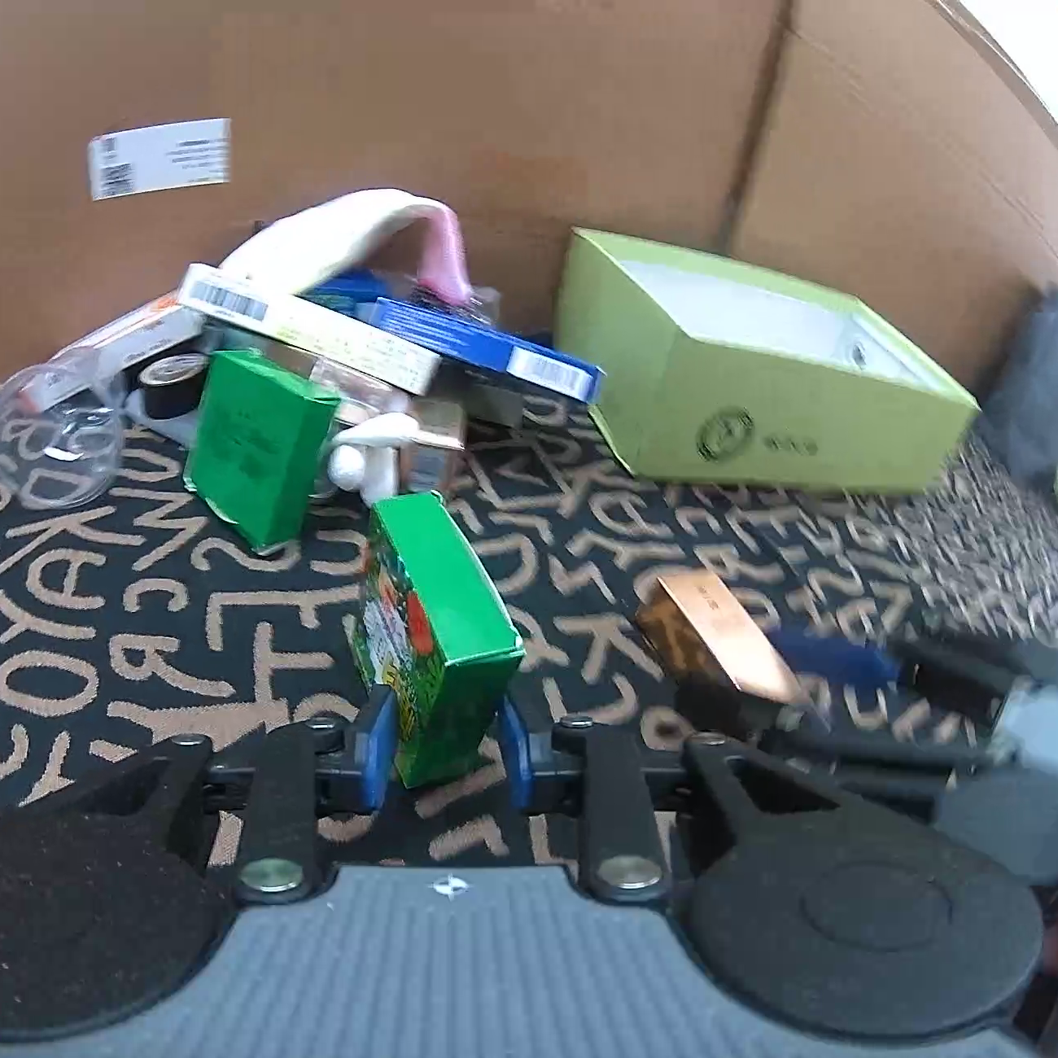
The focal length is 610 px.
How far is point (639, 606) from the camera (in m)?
0.242
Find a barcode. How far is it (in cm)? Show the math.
Position in the image: (559, 376)
Edge pixels: (509, 358), (590, 388)
Size in pixels = √((590 - 509)² + (388 - 358)²) = 86 px
Real size ≈ 3.8 cm
Distance = focal length · real size / size in pixels = 610 · 3.8 / 86 = 27.0 cm
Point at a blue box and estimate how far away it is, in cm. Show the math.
Position in the image: (513, 361)
Edge pixels: (372, 314), (598, 392)
Size in pixels = √((598 - 372)² + (392 - 314)²) = 239 px
Real size ≈ 10.6 cm
Distance = focal length · real size / size in pixels = 610 · 10.6 / 239 = 27.1 cm
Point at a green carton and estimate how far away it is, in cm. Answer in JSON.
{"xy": [437, 633], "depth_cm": 12.2}
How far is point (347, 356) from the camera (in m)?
0.243
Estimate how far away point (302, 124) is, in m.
0.265
